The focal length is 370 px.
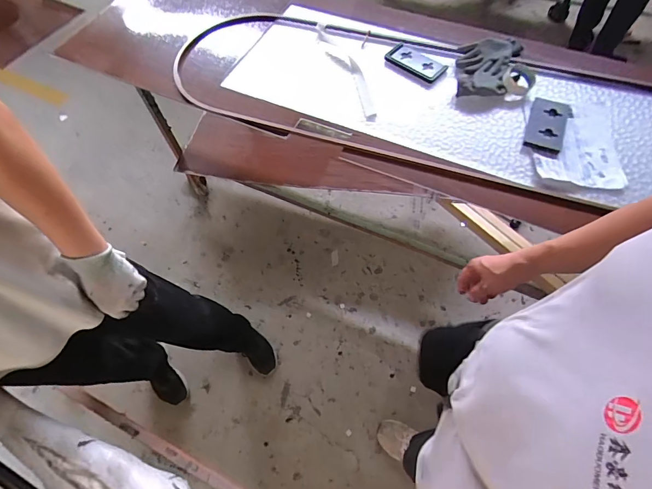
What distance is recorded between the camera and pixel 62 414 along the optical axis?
1.078m

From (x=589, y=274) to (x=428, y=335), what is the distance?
26.15 inches

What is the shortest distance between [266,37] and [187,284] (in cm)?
108.0

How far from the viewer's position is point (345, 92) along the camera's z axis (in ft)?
3.658

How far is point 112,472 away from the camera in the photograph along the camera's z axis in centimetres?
64.9

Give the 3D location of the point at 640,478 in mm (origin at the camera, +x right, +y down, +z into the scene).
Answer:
(178, 132, 207)

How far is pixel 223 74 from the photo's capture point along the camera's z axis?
114.8cm

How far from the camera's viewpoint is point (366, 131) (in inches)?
40.24

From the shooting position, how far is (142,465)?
26.85 inches

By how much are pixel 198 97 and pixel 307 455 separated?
129.0 cm

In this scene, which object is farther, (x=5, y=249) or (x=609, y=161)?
(x=609, y=161)

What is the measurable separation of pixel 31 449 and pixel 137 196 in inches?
57.57

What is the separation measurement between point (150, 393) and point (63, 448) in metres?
0.861

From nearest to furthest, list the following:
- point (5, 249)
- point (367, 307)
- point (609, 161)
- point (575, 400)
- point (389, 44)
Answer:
point (575, 400), point (5, 249), point (609, 161), point (389, 44), point (367, 307)

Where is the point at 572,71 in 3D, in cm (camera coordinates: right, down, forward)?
(73.4, -51.4, 108.9)

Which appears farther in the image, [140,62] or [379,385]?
[379,385]

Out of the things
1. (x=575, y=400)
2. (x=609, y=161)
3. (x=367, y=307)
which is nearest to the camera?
(x=575, y=400)

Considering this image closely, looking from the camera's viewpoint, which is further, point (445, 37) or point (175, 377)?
point (175, 377)

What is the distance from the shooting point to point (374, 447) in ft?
4.376

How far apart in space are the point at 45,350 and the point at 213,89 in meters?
0.834

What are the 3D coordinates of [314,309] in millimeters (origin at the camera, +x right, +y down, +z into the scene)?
(-49, 286, 1612)

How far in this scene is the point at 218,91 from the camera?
3.726 ft

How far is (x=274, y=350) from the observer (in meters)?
1.524
